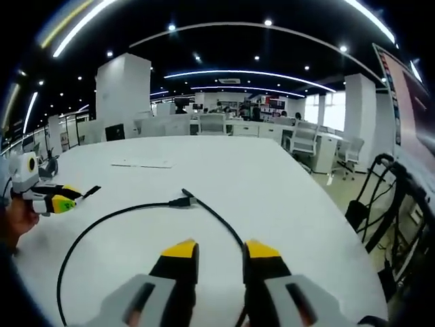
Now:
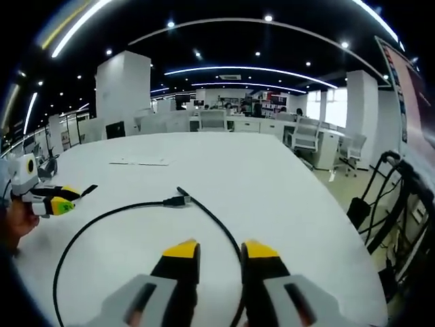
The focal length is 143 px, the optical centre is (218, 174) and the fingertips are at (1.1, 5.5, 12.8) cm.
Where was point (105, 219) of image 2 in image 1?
[109, 220]
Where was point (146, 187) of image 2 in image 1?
[150, 189]
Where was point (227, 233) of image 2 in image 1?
[234, 234]
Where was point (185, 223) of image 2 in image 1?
[188, 224]
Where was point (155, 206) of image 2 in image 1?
[161, 207]
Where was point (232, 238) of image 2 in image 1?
[239, 239]
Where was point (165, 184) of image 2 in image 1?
[169, 186]
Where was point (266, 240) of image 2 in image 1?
[266, 240]
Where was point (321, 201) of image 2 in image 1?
[320, 203]
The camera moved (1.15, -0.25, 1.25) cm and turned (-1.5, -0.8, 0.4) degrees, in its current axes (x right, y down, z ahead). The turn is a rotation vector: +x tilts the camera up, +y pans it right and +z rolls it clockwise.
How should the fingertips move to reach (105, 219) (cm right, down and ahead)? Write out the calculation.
Match in image 1: (109, 220)
Lens distortion: too large to triangulate
Estimated depth: about 20.2 cm
Right of the camera: about -22.1 cm
Down from the camera: about 8.8 cm
Offset = (right, down, depth) - fingertips = (-22.1, 8.8, 20.2) - (1.1, 5.5, 12.8) = (-23.2, 3.3, 7.4) cm
Between the fingers? no
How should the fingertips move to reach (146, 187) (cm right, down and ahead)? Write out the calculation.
Match in image 1: (150, 189)
Lens distortion: small
Without the rotation = (150, 189) rotated by (1.5, 0.8, -0.4) degrees = (153, 186)
Parallax in x = 153 - 146 = 7 px, too small to triangulate
Estimated depth: about 31.6 cm
Right of the camera: about -17.6 cm
Down from the camera: about 3.3 cm
Offset = (right, down, depth) - fingertips = (-17.6, 3.3, 31.6) - (1.1, 5.5, 12.8) = (-18.7, -2.2, 18.8) cm
Between the fingers? no
